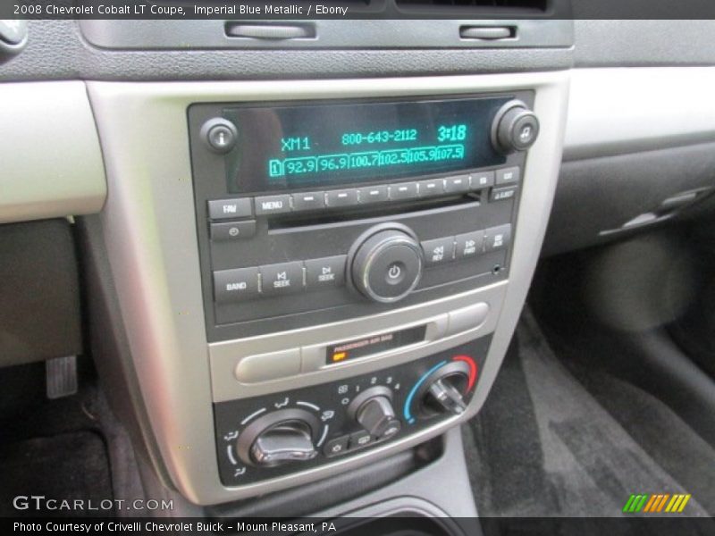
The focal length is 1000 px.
deeper object, the climate control panel @ (x=342, y=416) vs the center console @ (x=320, y=261) ... The climate control panel.
which farther the car radio head unit @ (x=352, y=204) vs the surface at (x=675, y=135) ... The surface at (x=675, y=135).
camera range to the radio display screen @ (x=357, y=143) ... 578 millimeters.
estimated depth of the gray dashboard trim @ (x=173, y=250) ... 561 millimeters.
the surface at (x=153, y=153) depth estimate ... 533 millimeters.
distance from camera to the surface at (x=393, y=247) ... 599 millimeters.
